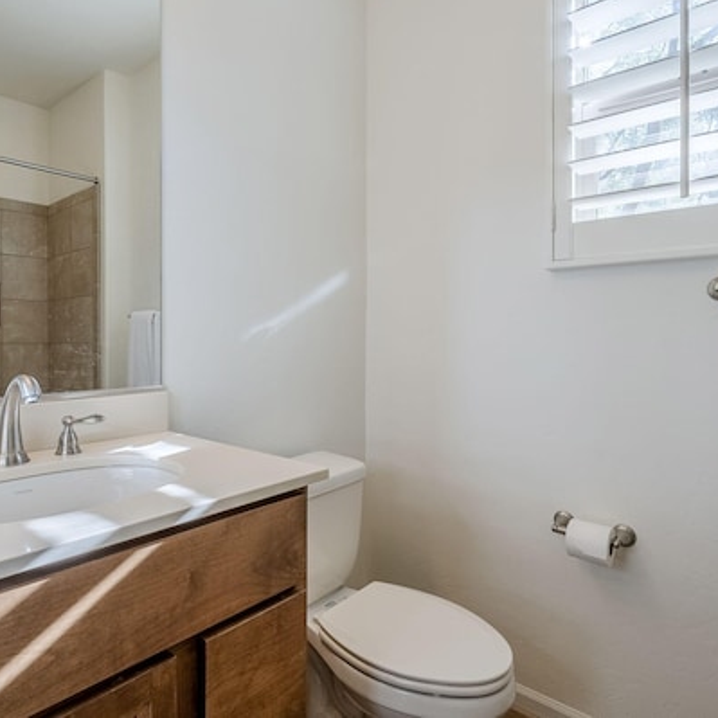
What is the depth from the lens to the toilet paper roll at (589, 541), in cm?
128.7
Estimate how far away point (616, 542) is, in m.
1.29
